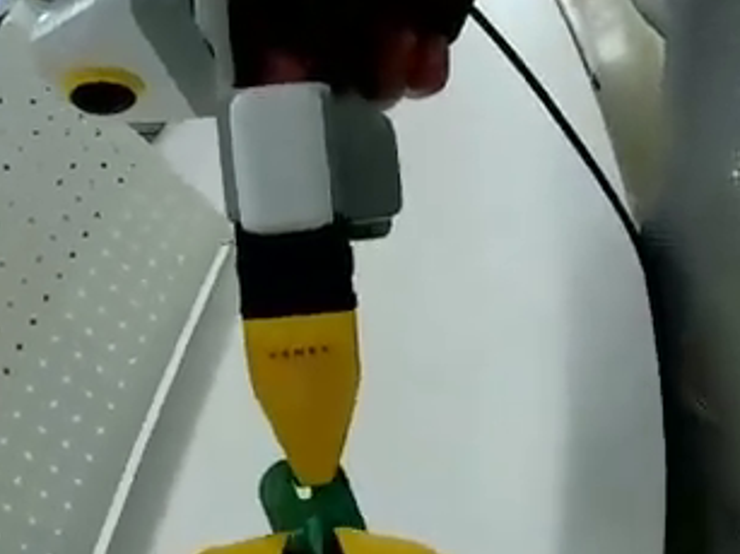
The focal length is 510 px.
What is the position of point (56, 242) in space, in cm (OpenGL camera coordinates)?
(-28.3, 3.4, -40.0)

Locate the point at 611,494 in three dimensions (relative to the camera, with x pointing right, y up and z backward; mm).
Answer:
(110, -94, -194)

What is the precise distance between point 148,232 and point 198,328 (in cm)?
11.5

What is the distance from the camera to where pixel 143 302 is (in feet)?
1.536

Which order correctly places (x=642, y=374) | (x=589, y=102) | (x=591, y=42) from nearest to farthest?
(x=642, y=374) < (x=589, y=102) < (x=591, y=42)

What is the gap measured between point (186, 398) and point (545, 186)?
35.2 cm

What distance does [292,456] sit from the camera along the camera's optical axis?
0.112 meters

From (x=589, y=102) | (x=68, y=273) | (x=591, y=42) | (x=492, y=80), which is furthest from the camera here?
(x=591, y=42)

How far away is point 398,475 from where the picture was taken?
26.6 centimetres

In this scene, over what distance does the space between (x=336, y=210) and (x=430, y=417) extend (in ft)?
0.664

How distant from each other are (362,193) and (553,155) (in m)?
0.284

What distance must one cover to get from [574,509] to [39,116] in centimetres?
53.2

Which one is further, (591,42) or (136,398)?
(591,42)

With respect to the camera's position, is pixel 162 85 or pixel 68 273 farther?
pixel 68 273

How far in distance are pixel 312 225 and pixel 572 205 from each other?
0.846 feet

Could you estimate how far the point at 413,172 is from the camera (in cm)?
44.7

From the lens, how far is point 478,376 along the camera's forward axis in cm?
27.9

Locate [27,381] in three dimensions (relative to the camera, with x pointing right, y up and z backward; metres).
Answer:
(-0.283, -0.087, -0.348)

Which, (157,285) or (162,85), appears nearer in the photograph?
(162,85)

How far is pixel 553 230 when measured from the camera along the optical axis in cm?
31.2

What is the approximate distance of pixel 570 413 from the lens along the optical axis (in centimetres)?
23.2

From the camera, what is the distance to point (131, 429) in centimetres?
42.2

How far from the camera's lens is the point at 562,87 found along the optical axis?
1.291 ft
